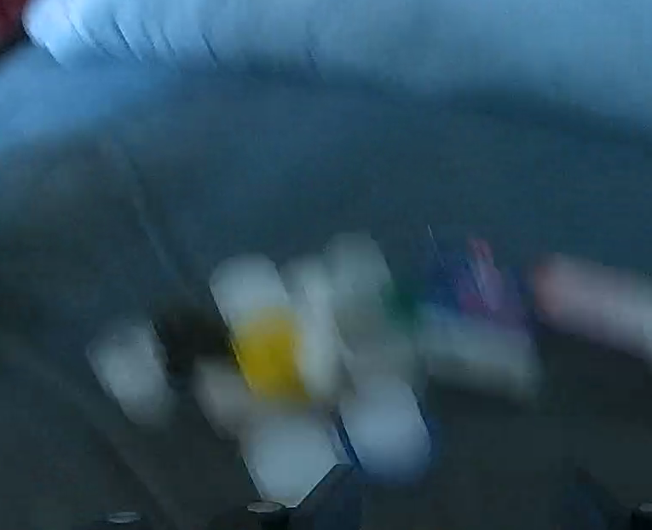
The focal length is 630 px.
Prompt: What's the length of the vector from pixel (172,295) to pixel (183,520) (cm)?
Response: ~16 cm

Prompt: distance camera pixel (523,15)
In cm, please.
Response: 48 cm from the camera.

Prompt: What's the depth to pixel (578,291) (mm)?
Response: Approximately 285 mm.

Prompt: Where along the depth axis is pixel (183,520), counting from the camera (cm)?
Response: It's 25 cm away.

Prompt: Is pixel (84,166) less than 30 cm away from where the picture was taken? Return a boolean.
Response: False

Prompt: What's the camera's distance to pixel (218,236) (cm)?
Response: Estimated at 44 cm.

